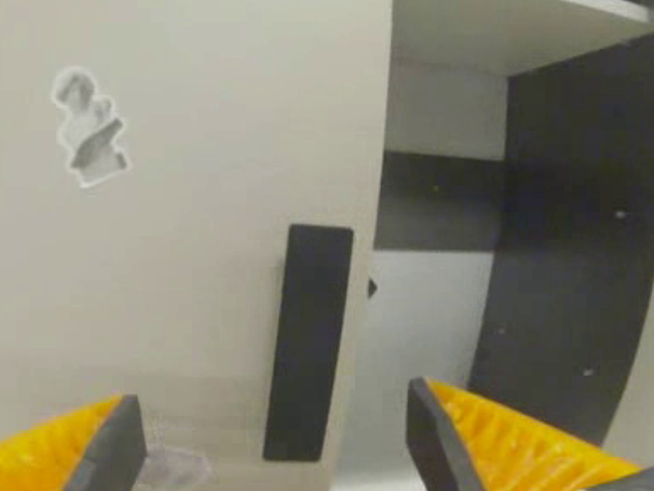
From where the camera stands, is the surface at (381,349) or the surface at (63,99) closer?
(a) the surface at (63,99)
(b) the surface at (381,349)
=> a
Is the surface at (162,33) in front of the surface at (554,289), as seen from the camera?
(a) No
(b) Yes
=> b
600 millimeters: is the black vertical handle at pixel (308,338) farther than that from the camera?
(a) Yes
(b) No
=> b
